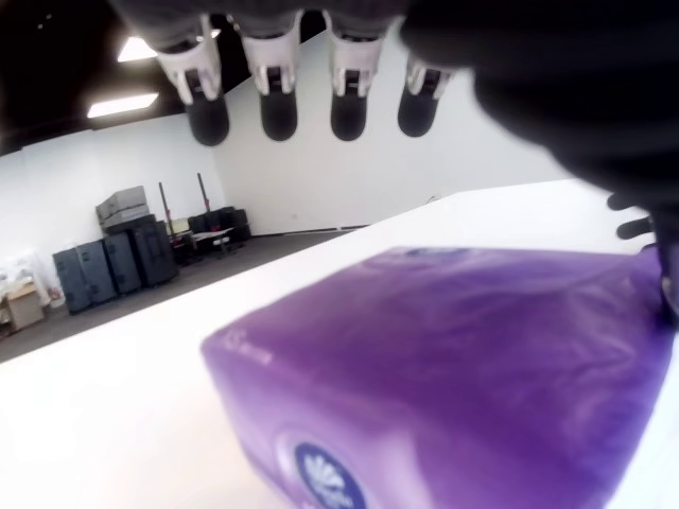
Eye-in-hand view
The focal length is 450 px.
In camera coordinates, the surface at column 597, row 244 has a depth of 37 centimetres.
